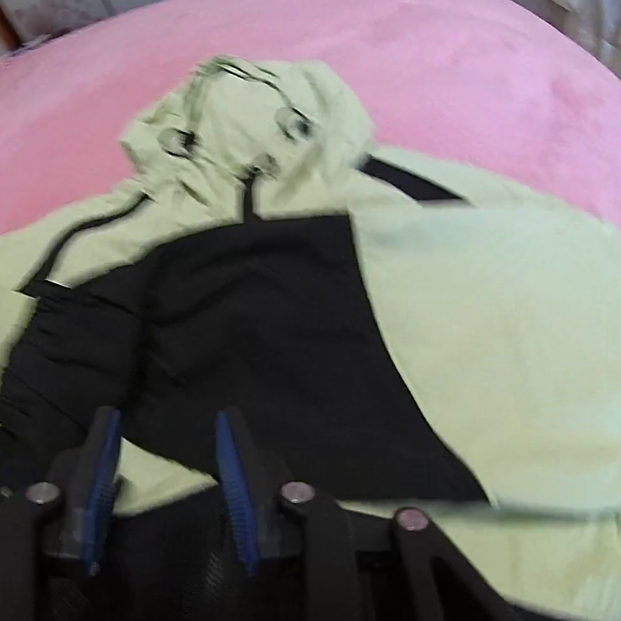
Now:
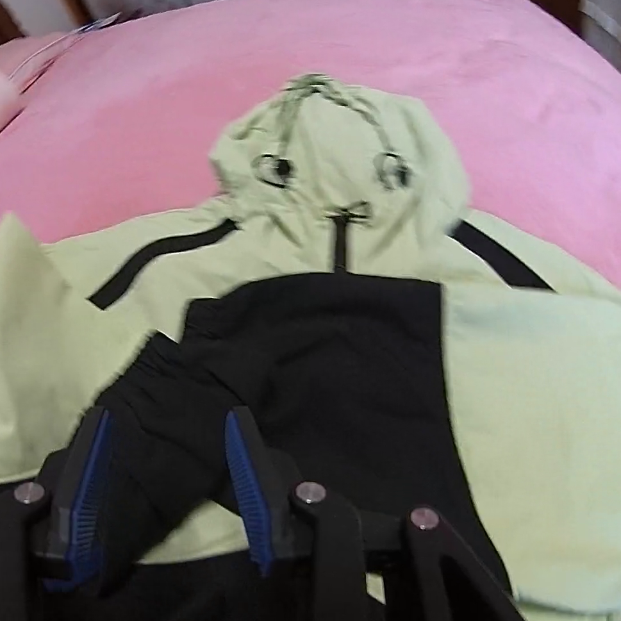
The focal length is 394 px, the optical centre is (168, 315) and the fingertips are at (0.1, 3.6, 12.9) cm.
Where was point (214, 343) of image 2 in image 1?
[131, 301]
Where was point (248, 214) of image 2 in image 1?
[158, 185]
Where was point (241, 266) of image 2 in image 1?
[154, 231]
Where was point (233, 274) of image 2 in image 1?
[146, 239]
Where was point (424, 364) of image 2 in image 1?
[344, 288]
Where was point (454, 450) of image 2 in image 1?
[391, 366]
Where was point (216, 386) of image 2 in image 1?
[133, 335]
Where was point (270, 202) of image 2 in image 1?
[178, 171]
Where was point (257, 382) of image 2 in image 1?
[177, 329]
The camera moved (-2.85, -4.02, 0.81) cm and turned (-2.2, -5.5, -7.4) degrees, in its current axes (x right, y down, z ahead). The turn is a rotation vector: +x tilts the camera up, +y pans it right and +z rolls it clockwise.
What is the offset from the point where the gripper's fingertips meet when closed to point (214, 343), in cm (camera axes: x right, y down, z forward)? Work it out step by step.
Same point in image 1: (131, 301)
Lens distortion: small
With the camera's turn undone = (131, 301) rotated by (2.2, 5.5, 7.4) degrees = (172, 284)
Disparity in y = 284 - 343 = -59 px
Pixels from centre = 284 - 315 = -31 px
Depth = (focal length × move down - pixels from centre × move ahead) / disparity = (394 × (-4.02) - (-31) × 0.81) / (-59) = (-1583.88 - (-25.11)) / (-59) = -1558.77 / (-59) = 26.4 cm
Right of the camera = (x - centre x) × depth / focal length = (214 - 168) × 26.4 / 394 = 3.1 cm
Down from the camera = (y - centre y) × depth / focal length = (343 - 315) × 26.4 / 394 = 1.9 cm
Offset = (right, down, depth) - fingertips = (3.1, 1.9, 26.4) - (0.1, 3.6, 12.9) = (3.0, -1.7, 13.5) cm
Between the fingers? no
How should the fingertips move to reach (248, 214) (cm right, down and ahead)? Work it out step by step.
Same point in image 1: (158, 185)
Lens distortion: small
With the camera's turn undone = (158, 185) rotated by (2.2, 5.5, 7.4) degrees = (214, 170)
Disparity in y = 170 - 214 = -44 px
Pixels from centre = 170 - 315 = -145 px
Depth = (focal length × move down - pixels from centre × move ahead) / disparity = (394 × (-4.02) - (-145) × 0.81) / (-44) = (-1583.88 - (-117.45)) / (-44) = -1466.43 / (-44) = 33.3 cm
Right of the camera ≈ 7.0 cm
Down from the camera ≈ -8.8 cm
Offset = (right, down, depth) - fingertips = (7.0, -8.8, 33.3) - (0.1, 3.6, 12.9) = (6.9, -12.4, 20.4) cm
Between the fingers? no
